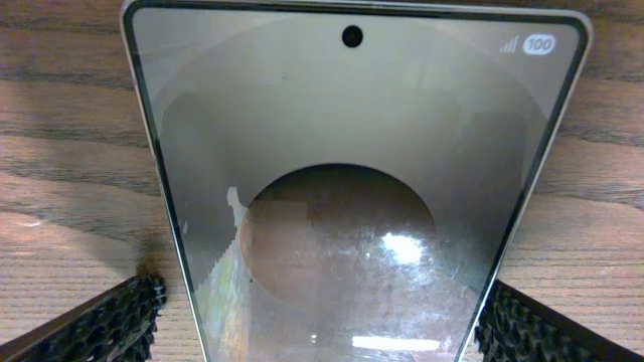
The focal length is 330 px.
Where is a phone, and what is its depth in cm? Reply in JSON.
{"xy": [352, 119], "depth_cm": 6.0}
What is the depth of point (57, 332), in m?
0.064
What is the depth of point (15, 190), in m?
0.079
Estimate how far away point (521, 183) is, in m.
0.067
